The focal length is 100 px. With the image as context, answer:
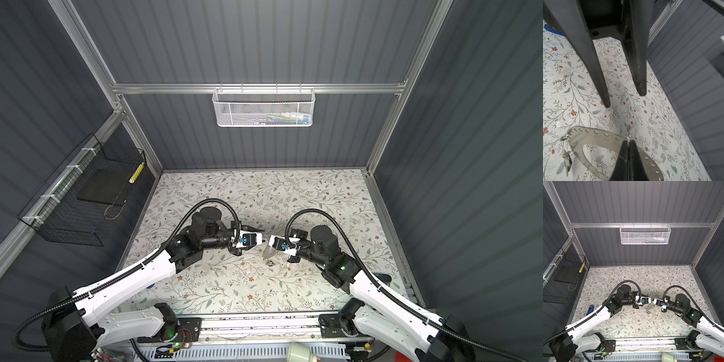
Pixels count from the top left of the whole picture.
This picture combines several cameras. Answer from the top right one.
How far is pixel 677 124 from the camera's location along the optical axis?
54.7 centimetres

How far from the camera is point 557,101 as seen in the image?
0.274 meters

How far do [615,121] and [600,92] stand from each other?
290 millimetres

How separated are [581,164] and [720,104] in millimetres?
591

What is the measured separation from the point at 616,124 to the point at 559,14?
32.3 centimetres

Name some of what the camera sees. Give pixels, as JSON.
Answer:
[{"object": "keyring", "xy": [599, 139]}]

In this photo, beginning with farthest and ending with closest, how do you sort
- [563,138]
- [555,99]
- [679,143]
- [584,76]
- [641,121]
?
1. [679,143]
2. [641,121]
3. [584,76]
4. [555,99]
5. [563,138]

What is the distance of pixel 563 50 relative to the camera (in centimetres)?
37.5

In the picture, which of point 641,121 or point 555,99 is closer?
point 555,99

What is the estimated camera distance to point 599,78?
0.072 metres

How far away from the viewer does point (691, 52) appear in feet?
1.948

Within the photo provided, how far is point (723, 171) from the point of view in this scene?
1.553 ft

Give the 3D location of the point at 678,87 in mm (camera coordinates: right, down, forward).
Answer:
(276, -19, 643)

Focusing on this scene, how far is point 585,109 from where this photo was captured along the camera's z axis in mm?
308

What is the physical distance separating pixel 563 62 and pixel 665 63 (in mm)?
608

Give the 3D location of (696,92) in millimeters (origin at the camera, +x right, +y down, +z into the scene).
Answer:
(339, 8, 567)

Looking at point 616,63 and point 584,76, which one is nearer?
point 584,76

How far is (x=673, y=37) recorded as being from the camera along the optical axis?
2.240 ft
